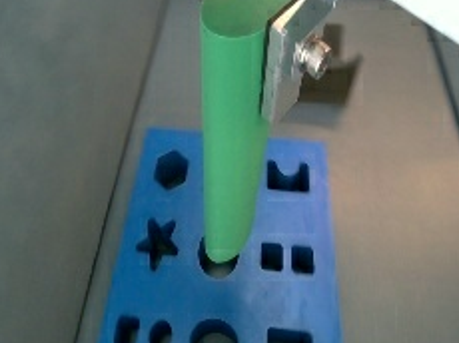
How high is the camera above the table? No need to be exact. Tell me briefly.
The camera is at 369mm.
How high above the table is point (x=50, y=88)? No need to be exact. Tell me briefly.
Its height is 89mm.
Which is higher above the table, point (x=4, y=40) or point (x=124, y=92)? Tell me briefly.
Point (x=4, y=40) is higher.
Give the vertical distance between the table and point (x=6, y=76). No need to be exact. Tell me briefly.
Its height is 121mm.
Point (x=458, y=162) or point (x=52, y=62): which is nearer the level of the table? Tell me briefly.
Point (x=458, y=162) is lower.
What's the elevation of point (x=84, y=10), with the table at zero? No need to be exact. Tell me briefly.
Its height is 91mm.
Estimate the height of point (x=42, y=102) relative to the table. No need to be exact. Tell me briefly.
It's 90mm up.
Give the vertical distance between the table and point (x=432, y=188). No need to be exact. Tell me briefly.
Its height is 0mm.
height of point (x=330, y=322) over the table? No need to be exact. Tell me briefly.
It's 49mm up.
